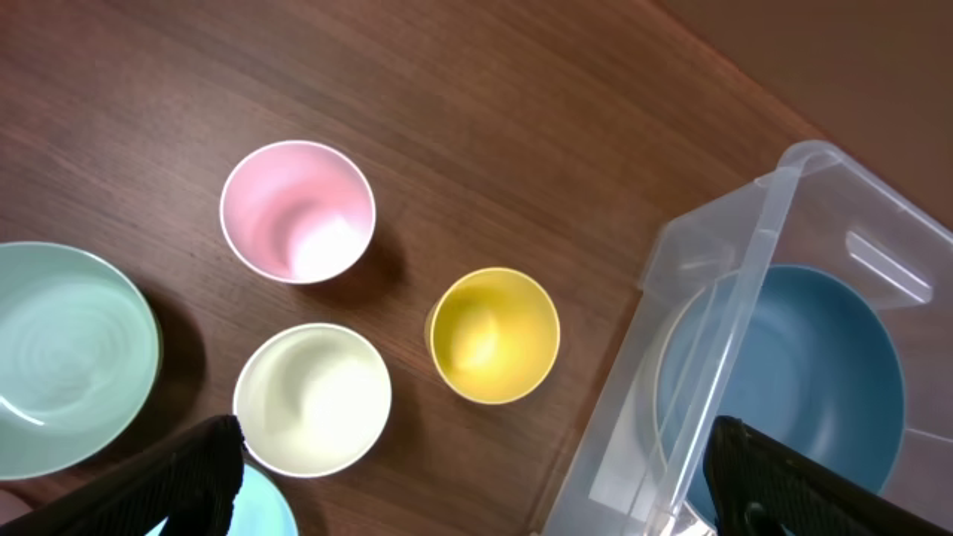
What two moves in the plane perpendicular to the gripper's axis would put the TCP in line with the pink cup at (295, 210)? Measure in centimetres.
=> left 12.3 centimeters and down 3.6 centimeters
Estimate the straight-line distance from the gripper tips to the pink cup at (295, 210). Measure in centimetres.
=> roughly 27.3 centimeters
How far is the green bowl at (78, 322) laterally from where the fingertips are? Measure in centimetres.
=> left 24.2 centimeters
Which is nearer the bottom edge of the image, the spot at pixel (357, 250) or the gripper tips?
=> the gripper tips
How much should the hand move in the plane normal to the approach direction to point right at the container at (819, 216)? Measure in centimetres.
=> right 23.5 centimeters and down 4.0 centimeters
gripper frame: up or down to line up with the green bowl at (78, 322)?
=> down
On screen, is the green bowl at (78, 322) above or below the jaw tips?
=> above
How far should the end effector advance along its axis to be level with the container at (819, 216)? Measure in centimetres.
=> roughly 24.0 centimeters
